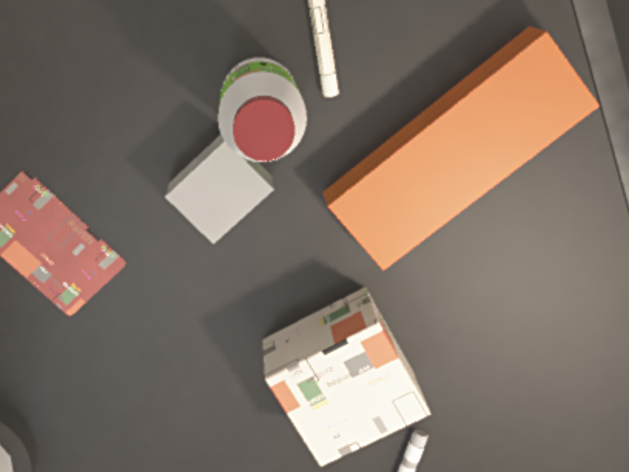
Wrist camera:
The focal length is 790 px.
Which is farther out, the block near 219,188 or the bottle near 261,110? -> the block
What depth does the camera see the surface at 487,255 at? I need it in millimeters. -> 515 mm
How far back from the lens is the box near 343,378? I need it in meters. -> 0.477 m
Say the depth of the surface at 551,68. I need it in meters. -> 0.449 m
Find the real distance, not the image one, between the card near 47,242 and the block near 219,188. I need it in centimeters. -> 12.1 cm
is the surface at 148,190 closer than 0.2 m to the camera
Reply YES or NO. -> NO
